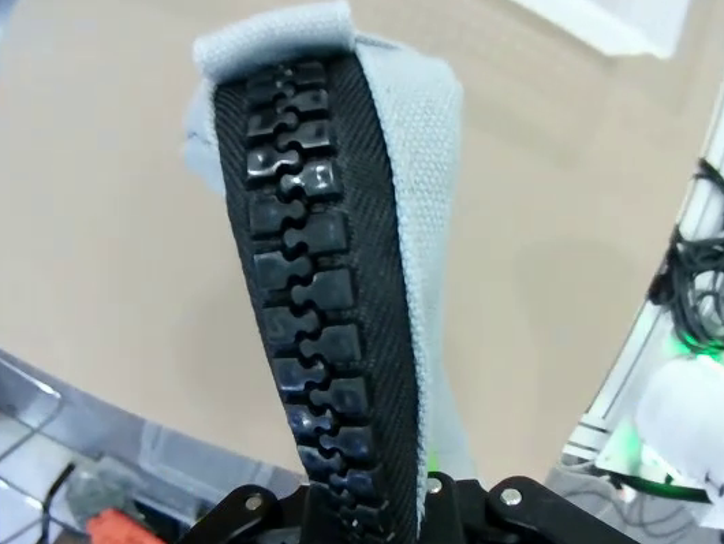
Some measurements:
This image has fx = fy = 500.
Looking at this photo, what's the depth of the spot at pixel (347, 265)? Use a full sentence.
Relative to the camera, the spot at pixel (347, 265) sits at a depth of 7.0 centimetres.

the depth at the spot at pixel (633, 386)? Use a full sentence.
The distance from the camera to the spot at pixel (633, 386) comes out to 55.6 centimetres.

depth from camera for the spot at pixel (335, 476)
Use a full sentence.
The picture puts the spot at pixel (335, 476) at a depth of 7.7 centimetres.

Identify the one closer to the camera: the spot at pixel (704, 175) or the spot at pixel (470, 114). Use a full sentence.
Of the spot at pixel (704, 175) and the spot at pixel (470, 114), the camera is closer to the spot at pixel (470, 114).

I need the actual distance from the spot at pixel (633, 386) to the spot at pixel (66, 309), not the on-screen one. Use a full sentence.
The distance of the spot at pixel (633, 386) from the spot at pixel (66, 309) is about 63.6 centimetres.

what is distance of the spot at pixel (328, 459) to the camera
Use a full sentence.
In camera coordinates, the spot at pixel (328, 459) has a depth of 7.6 centimetres.

